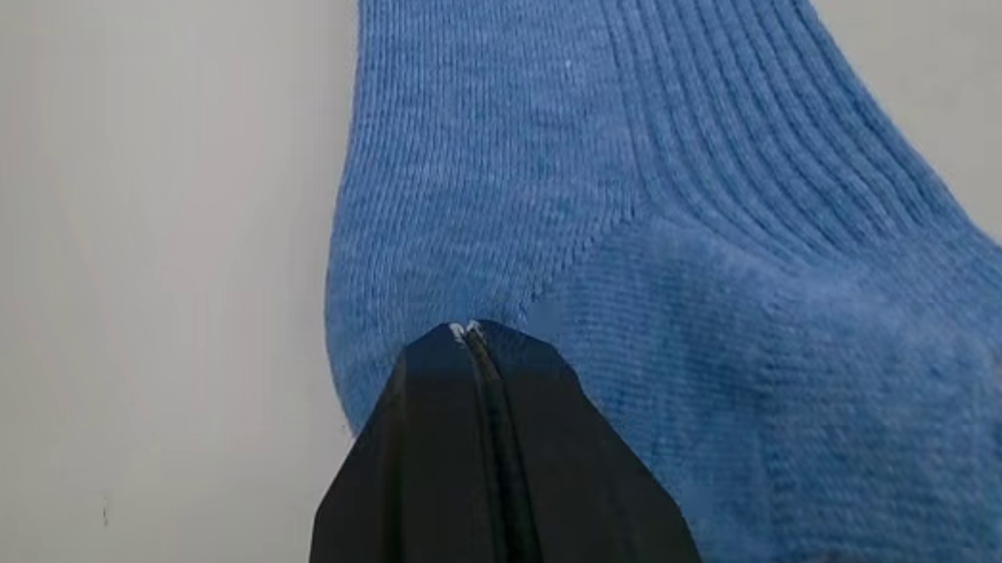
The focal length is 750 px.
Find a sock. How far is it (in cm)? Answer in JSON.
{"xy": [621, 156], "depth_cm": 11.0}
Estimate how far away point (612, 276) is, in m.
0.10
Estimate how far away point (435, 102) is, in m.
0.11
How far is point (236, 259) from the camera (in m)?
0.12
